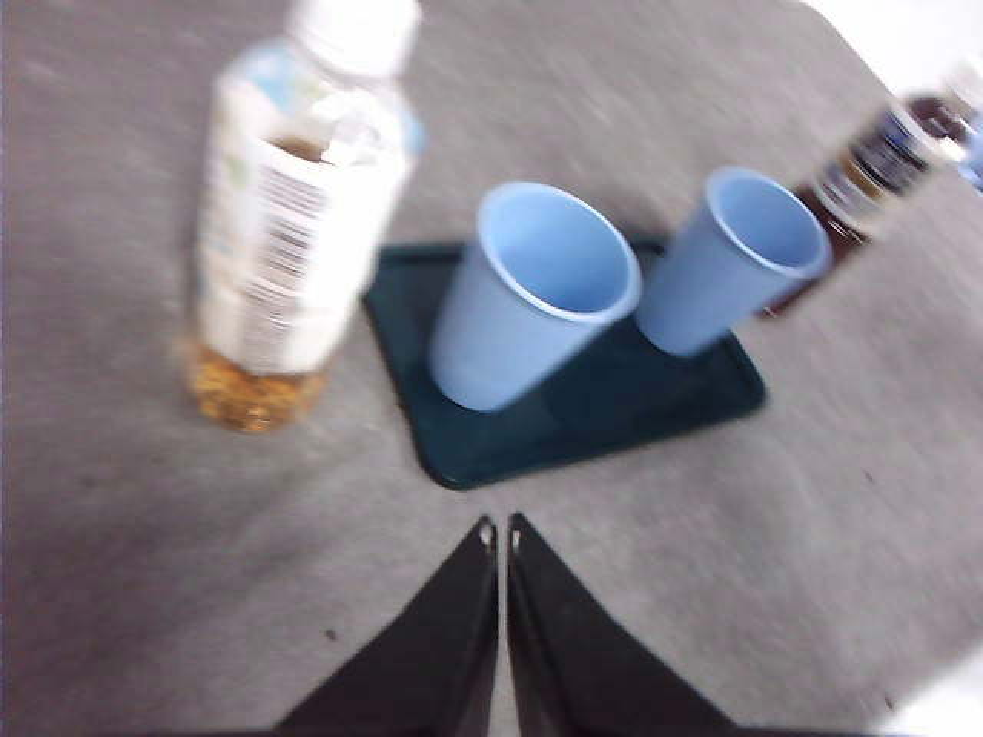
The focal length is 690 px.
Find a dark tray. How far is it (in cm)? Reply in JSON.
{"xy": [622, 395], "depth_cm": 44.0}
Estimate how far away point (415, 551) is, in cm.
33.5
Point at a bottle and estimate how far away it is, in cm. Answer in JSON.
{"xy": [315, 142], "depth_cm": 21.2}
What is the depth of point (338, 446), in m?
0.349
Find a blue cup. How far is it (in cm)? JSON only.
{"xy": [547, 275], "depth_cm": 37.8}
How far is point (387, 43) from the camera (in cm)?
20.2
